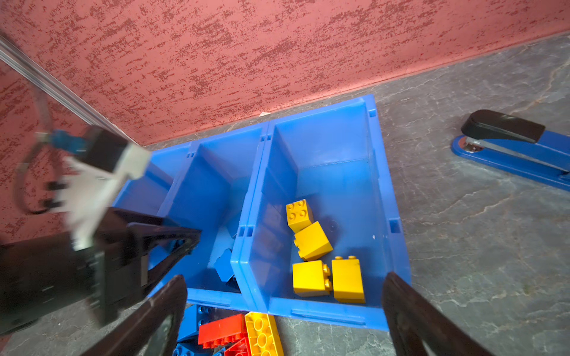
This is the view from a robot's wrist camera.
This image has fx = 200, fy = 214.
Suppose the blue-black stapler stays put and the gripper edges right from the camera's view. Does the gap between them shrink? yes
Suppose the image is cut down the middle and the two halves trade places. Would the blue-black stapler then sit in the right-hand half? no
